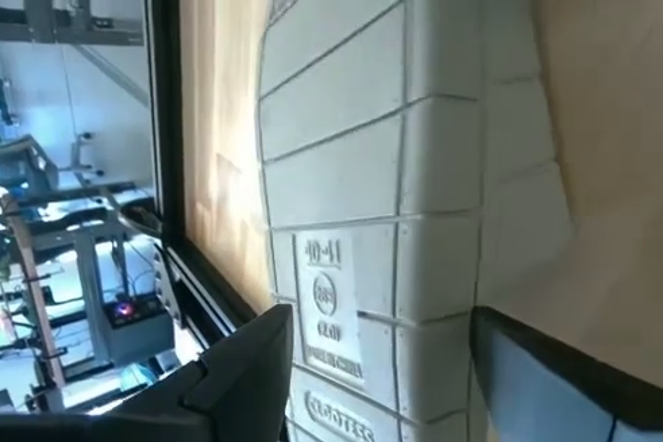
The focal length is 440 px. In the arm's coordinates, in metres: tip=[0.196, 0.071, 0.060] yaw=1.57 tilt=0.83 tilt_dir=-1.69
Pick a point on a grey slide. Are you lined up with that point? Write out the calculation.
Grey slide: at (380, 243)
Spot straight below the gripper: (383, 324)
Offset right in the image ≈ -0.001 m
Offset up in the image ≈ 0.021 m
Image right, in the arm's axes = (cos(yaw), sin(yaw)) = (cos(1.57), sin(1.57)) = (0.001, 1.000)
Image up, in the arm's axes = (-sin(yaw), cos(yaw)) = (-1.000, 0.001)
Move = offset right * image right + offset up * image up = -0.001 * (0.001, 1.000) + 0.021 * (-1.000, 0.001) = (-0.021, -0.001) m
New position = tip + move = (0.196, 0.071) + (-0.021, -0.001) = (0.175, 0.070) m
Length of the move = sqrt((-0.021)^2 + (-0.001)^2) = 0.021 m
Lined up (within 0.02 m)? 0.021 >= 0.02, so no
